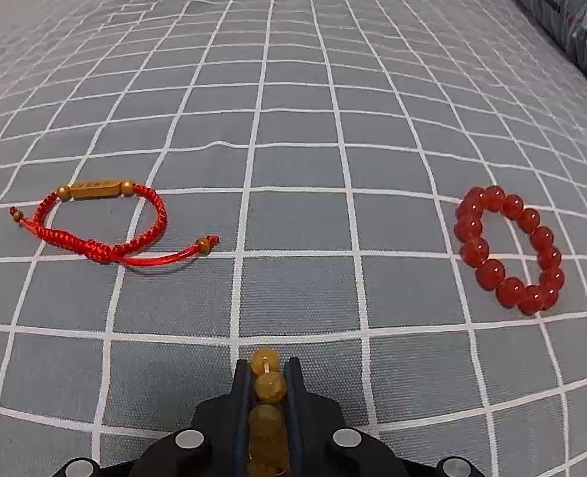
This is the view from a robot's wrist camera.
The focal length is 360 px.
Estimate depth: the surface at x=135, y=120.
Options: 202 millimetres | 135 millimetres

202 millimetres

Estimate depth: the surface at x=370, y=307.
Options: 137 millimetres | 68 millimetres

137 millimetres

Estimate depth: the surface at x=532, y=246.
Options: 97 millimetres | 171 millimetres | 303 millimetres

171 millimetres

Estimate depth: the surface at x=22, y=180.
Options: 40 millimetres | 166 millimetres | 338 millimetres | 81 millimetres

166 millimetres

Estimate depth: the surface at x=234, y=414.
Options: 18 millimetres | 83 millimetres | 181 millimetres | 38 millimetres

83 millimetres

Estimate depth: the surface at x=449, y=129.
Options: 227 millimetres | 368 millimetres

227 millimetres

